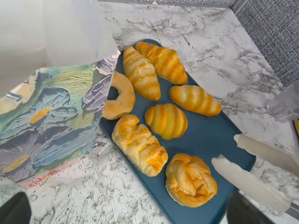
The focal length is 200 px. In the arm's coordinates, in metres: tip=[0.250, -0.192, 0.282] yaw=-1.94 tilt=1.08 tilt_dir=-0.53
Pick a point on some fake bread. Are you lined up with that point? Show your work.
Fake bread: at (166, 120)
Spot straight below the gripper: (74, 223)
Gap right in the picture ~ 0.154 m
Gap up in the picture ~ 0.160 m
Picture right, in the arm's axes = (cos(yaw), sin(yaw)) = (cos(-1.94), sin(-1.94)) = (-0.361, -0.933)
Picture up, in the arm's axes = (-sin(yaw), cos(yaw)) = (0.933, -0.361)
Move = gap right * picture right + gap up * picture up = 0.154 * (-0.361, -0.933) + 0.160 * (0.933, -0.361) = (0.094, -0.201) m
Target = tip + move = (0.250, -0.192) + (0.094, -0.201) = (0.344, -0.393) m
Length of the move = sqrt(0.094**2 + (-0.201)**2) = 0.222 m
Lined up (within 0.02 m)? 0.222 >= 0.02, so no
